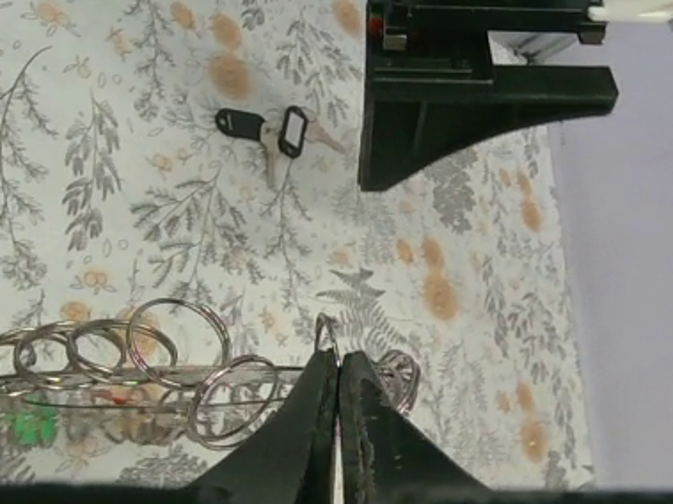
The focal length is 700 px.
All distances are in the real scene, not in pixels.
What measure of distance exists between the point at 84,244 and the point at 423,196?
13.46 inches

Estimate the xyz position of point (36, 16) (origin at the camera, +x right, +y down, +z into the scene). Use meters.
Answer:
(-0.188, -0.147, 0.441)

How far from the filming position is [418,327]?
59.5 cm

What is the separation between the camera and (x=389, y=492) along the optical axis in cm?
7.2

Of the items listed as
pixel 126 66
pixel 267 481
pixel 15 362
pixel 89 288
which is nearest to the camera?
pixel 267 481

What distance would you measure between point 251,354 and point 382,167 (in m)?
0.194

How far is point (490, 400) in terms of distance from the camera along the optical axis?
0.634 metres

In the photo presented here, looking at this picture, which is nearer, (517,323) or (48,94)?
(48,94)

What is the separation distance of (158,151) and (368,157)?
203mm

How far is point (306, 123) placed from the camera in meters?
0.577

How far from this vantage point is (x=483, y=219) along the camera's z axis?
2.362ft

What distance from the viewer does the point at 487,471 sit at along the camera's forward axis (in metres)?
0.599

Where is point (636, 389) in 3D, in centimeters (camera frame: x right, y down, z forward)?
(32.2, 14.8, 73.3)

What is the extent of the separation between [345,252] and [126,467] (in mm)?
246

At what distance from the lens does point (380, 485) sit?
75 millimetres

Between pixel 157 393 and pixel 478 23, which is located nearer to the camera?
pixel 478 23

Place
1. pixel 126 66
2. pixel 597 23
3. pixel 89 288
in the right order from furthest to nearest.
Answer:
pixel 126 66
pixel 89 288
pixel 597 23

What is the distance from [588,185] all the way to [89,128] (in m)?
0.616

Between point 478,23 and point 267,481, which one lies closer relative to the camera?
point 267,481

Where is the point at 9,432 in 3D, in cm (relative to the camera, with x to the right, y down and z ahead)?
(-16.7, 9.2, 35.2)

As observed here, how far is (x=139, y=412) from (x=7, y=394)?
77mm

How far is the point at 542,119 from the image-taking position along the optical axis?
286 millimetres

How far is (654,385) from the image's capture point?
0.719 m
